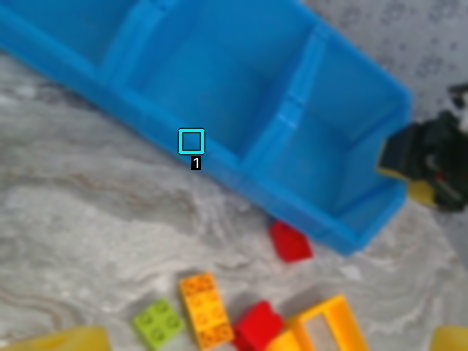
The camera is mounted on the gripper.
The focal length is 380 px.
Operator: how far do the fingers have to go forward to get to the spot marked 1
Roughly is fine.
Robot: 28 centimeters
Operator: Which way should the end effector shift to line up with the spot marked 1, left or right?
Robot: Left
